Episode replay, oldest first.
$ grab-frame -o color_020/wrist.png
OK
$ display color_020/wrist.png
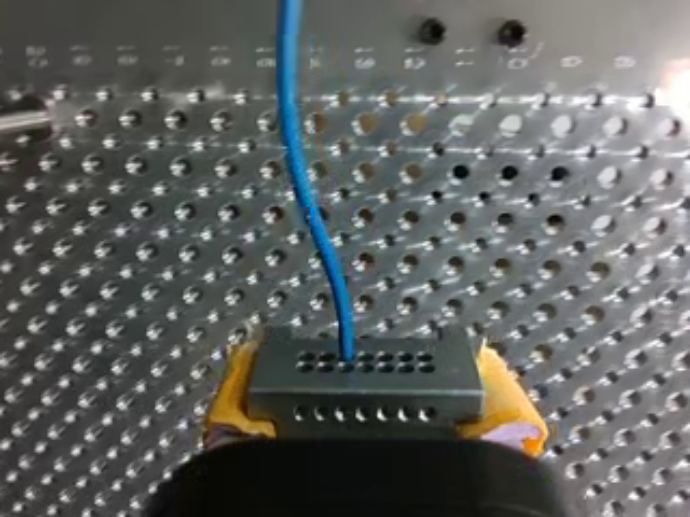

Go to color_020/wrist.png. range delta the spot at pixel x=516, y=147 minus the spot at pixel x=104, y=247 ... -40 millimetres.
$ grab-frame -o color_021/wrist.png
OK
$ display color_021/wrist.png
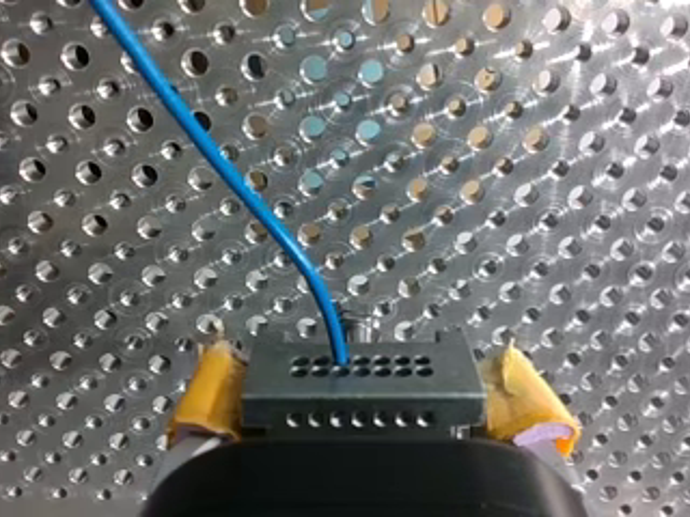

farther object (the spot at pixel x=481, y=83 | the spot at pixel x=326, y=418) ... The spot at pixel x=481, y=83.
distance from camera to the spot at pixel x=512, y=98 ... 230 millimetres.
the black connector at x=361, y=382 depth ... 112 millimetres.
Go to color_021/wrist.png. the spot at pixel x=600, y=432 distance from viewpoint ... 285 millimetres.
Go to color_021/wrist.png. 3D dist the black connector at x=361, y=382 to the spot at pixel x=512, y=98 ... 152 millimetres.
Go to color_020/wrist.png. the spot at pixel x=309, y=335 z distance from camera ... 303 millimetres.
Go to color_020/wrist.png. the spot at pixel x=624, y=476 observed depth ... 305 millimetres.
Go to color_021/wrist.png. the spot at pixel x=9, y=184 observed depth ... 242 millimetres.
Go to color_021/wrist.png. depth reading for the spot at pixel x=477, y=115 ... 232 millimetres.
